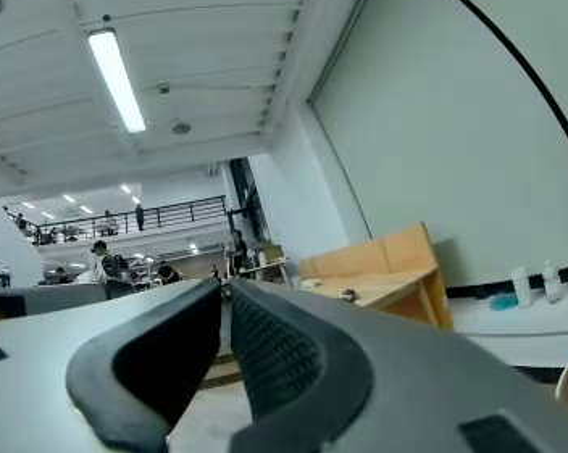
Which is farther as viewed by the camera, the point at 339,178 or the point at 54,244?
the point at 54,244

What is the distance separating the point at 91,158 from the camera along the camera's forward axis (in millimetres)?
2546

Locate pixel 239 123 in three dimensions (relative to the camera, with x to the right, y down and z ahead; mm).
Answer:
(-570, -1385, 3009)

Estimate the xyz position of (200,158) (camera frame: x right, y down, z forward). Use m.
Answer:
(-1.167, -0.937, 3.176)

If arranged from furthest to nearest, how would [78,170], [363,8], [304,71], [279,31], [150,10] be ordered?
[78,170], [304,71], [279,31], [363,8], [150,10]

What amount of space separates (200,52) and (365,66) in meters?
1.433

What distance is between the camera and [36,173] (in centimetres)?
225.1

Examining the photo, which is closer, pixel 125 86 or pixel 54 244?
pixel 125 86

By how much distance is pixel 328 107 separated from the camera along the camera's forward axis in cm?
229.3

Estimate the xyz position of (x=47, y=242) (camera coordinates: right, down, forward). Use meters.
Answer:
(-5.264, 0.752, 4.005)

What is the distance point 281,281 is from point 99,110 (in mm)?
3150

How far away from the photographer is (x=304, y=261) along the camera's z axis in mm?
3191

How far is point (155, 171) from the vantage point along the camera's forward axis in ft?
10.202

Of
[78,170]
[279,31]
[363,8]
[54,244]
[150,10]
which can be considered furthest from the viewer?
[54,244]

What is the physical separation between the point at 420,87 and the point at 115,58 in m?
2.062

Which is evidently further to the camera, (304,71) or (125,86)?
(304,71)

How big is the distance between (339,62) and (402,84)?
0.734m

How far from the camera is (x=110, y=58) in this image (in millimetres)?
1049

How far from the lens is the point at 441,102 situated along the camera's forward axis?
1.264 m

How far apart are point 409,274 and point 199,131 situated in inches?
110.10

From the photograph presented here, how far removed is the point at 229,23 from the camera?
1.468m

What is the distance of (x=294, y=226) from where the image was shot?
340.5 centimetres

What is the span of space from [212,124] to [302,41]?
1609 millimetres
